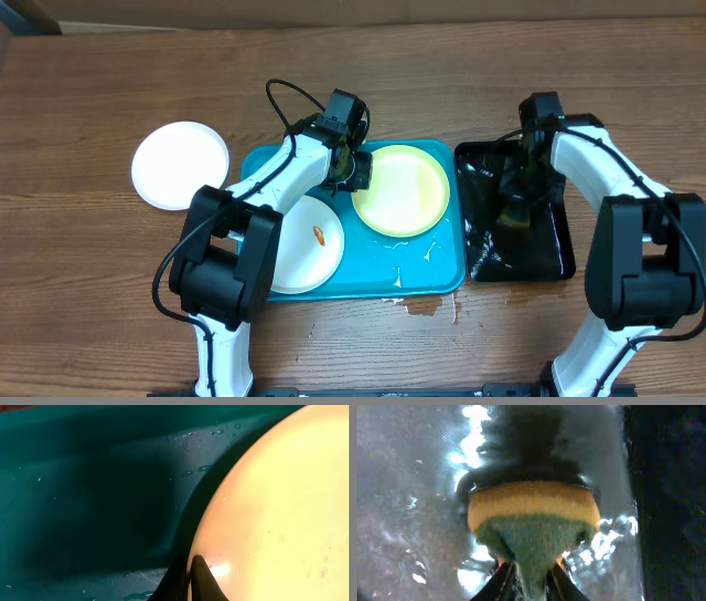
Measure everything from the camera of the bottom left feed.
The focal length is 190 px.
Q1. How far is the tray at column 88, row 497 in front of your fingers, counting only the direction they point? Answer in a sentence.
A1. Along where the gripper points, the separation between its tips and the tray at column 88, row 497 is 0.6cm.

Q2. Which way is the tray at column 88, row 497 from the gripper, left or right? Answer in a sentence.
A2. The side of the gripper that the tray at column 88, row 497 is on is the left.

